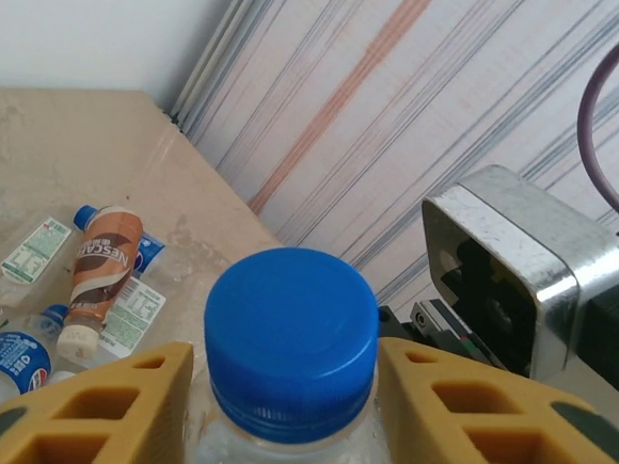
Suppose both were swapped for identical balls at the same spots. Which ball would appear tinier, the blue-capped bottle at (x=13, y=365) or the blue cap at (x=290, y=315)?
the blue-capped bottle

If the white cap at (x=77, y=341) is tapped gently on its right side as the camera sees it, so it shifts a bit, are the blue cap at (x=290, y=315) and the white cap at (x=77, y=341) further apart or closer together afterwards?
further apart

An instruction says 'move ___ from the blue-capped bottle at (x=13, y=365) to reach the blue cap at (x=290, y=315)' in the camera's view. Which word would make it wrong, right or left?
left

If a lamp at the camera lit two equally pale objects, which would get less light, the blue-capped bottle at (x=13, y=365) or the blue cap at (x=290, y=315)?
the blue-capped bottle

